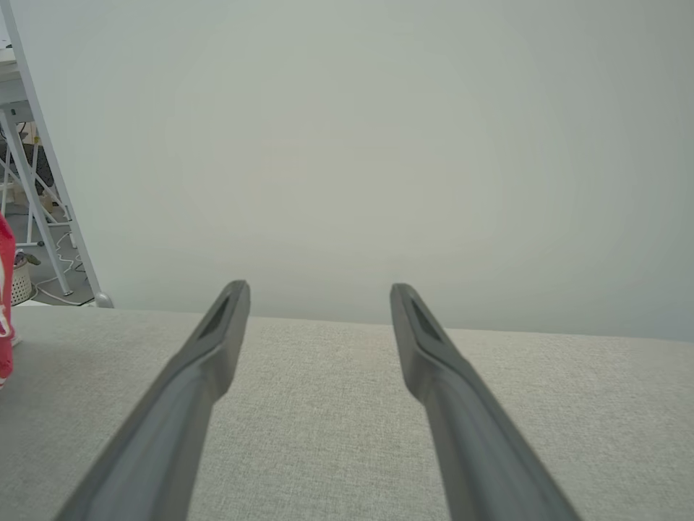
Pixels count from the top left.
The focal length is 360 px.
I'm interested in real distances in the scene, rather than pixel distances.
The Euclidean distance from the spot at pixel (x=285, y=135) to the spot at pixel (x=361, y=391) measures 40.9 cm.
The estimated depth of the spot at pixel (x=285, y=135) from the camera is 55.8 cm.
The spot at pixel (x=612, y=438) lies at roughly 28.1 cm from the camera.
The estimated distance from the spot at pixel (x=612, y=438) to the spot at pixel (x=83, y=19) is 87.6 cm.
